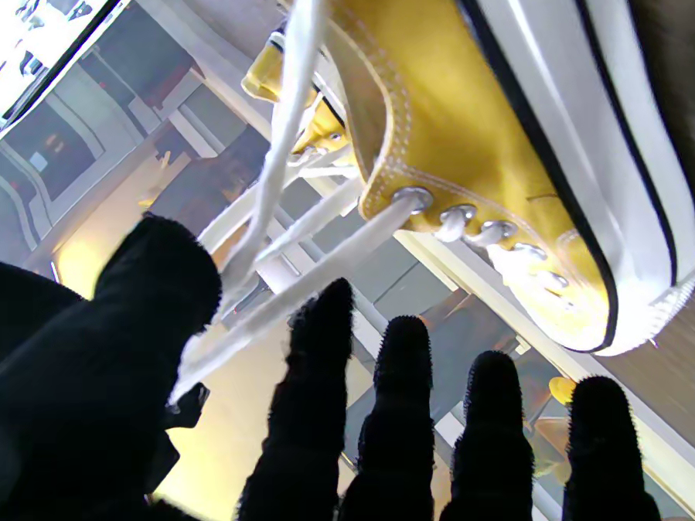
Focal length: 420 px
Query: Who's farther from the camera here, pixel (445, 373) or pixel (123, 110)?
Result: pixel (123, 110)
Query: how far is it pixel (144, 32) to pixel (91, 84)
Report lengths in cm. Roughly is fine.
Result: 16 centimeters
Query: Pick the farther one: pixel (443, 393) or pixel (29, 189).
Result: pixel (29, 189)
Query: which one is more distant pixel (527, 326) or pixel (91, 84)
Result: pixel (91, 84)
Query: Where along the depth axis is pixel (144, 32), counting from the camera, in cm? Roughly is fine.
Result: 96 centimeters
